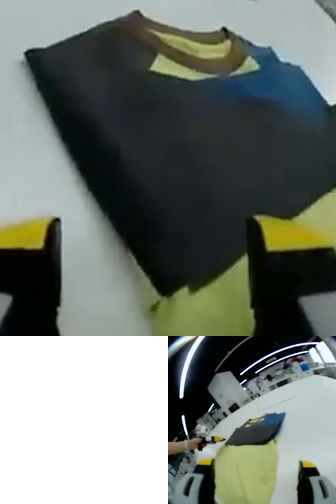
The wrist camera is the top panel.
The brown-trimmed yellow collar at (188, 38) is how far from the camera?
about 11.4 in
How far is the spot at pixel (324, 170) from where the picture was taken?
about 10.8 in
What is the distance between the camera and the spot at pixel (123, 193)?
about 6.5 in
